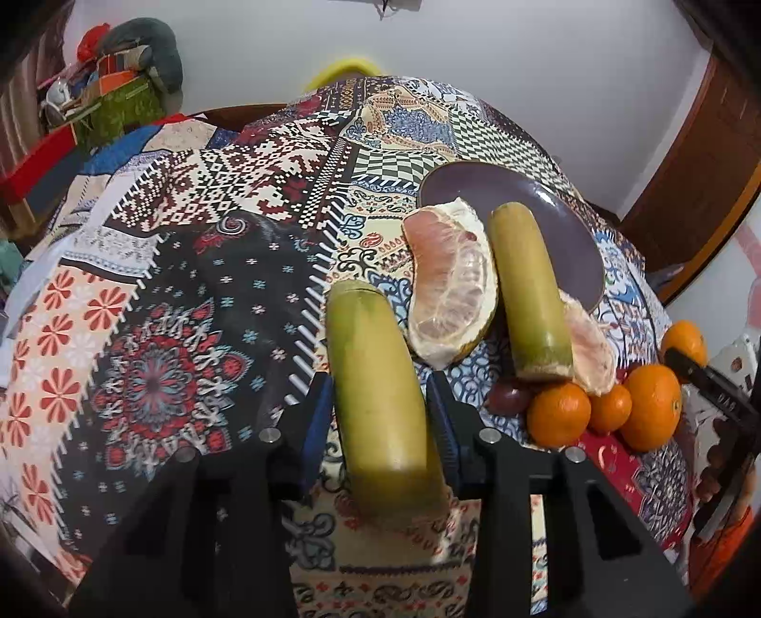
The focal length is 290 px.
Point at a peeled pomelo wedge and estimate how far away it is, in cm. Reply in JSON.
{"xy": [453, 305], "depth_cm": 15.5}
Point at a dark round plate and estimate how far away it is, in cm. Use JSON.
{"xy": [484, 185], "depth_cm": 27.1}
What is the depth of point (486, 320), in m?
0.147
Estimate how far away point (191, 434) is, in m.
0.101
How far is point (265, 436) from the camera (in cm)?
7.5
